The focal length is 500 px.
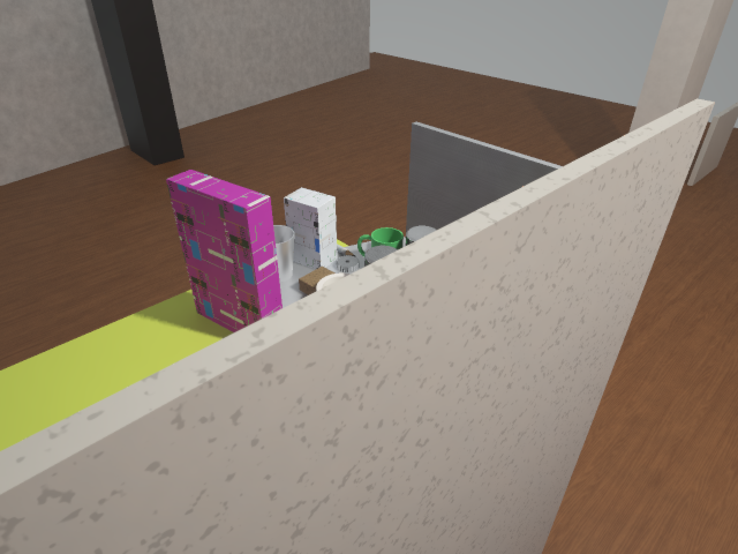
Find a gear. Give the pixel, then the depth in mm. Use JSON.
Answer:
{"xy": [347, 263], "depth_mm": 1152}

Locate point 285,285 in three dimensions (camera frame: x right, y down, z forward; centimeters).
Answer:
(-18.3, 1.9, 110.4)

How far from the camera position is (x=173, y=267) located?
2.349 meters

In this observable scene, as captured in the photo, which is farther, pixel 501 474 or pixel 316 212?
pixel 316 212

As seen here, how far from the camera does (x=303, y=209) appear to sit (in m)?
1.084

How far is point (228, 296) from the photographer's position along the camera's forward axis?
0.918 metres

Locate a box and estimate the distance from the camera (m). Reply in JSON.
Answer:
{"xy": [311, 226], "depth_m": 1.096}

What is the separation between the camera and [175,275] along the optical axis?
2293 millimetres

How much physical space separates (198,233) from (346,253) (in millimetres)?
403

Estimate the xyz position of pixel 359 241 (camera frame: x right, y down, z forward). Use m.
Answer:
(-0.022, -0.080, 1.149)

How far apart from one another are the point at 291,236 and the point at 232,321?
0.810 ft

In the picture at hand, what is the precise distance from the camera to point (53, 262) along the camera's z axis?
237.3 cm

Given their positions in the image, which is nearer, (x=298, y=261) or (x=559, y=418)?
(x=559, y=418)

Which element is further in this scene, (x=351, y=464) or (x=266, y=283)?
(x=266, y=283)

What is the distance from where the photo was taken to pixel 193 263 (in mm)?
938

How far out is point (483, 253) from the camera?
1.144ft

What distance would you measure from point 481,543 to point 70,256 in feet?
7.808

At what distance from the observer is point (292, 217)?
1.115 meters

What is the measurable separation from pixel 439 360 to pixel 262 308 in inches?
22.20
